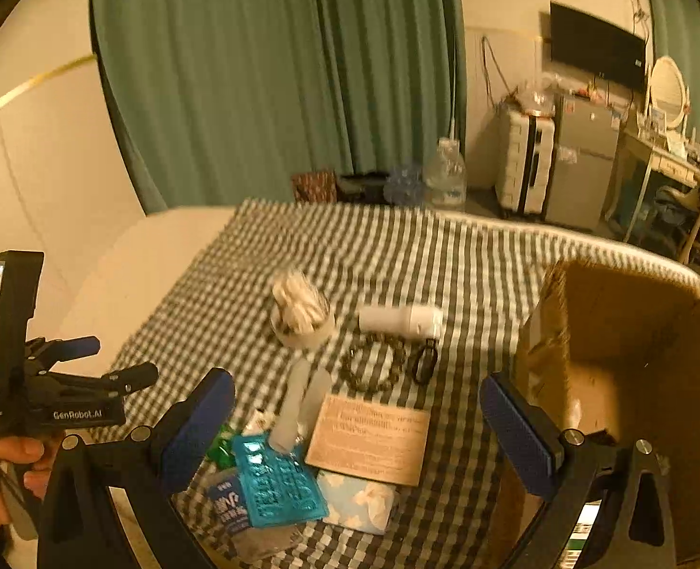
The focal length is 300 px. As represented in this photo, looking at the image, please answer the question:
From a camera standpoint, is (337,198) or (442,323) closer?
(442,323)

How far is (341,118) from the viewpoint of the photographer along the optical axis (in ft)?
6.11

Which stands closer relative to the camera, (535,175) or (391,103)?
(535,175)

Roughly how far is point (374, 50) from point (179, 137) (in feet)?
4.76

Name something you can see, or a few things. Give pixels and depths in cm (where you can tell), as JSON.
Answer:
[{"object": "bead bracelet", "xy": [372, 363]}, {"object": "brown card", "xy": [370, 437], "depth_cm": 23.9}, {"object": "teal blister pack", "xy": [277, 485], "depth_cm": 20.7}, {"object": "blue-and-white tissue pack", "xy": [359, 497], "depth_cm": 21.0}, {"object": "white cylinder", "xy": [399, 319], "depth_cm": 33.2}, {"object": "open cardboard box", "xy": [646, 372]}]

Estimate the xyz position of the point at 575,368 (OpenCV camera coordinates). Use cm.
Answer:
(26.0, 9.7, 25.9)

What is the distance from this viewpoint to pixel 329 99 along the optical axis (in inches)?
69.82

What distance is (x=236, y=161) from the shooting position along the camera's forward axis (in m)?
1.10

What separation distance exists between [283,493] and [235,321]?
0.868 feet

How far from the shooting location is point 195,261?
0.52 m

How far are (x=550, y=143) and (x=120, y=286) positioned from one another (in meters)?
1.85

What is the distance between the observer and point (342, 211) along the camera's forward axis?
518 millimetres

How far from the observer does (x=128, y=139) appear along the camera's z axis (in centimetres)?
59.8

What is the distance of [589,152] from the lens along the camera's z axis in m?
1.09

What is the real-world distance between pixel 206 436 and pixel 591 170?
6.179 feet

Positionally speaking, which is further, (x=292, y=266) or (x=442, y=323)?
(x=292, y=266)

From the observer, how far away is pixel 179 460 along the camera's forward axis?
0.213 feet

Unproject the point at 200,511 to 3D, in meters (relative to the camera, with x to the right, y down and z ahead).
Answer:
(-0.160, 0.237, 0.211)
